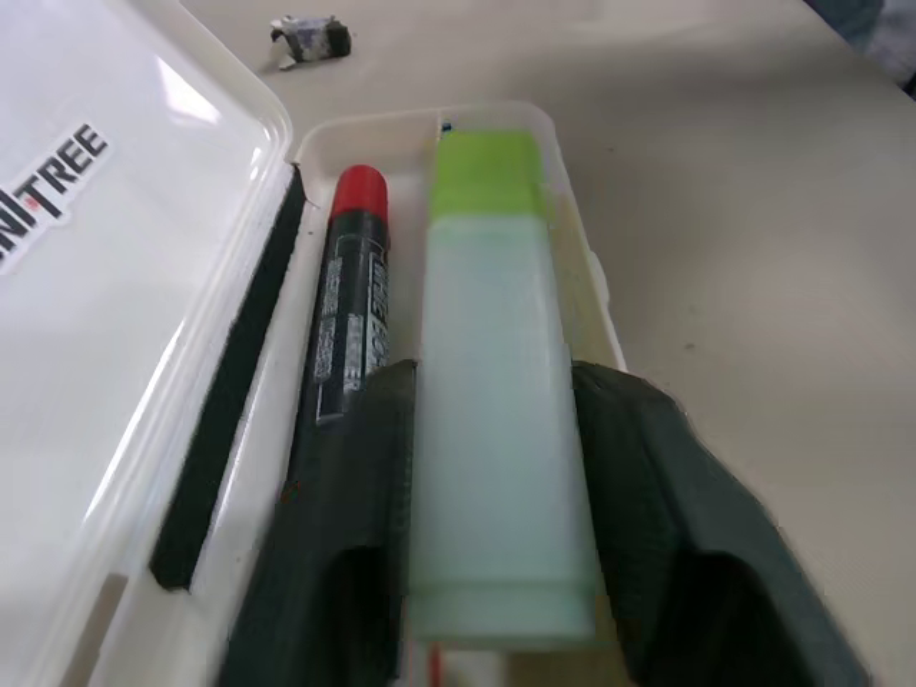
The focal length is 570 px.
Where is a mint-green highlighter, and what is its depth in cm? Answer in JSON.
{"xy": [504, 568], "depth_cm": 7.2}
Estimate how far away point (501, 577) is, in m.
0.072
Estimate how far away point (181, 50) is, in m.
0.168
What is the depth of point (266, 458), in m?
0.119
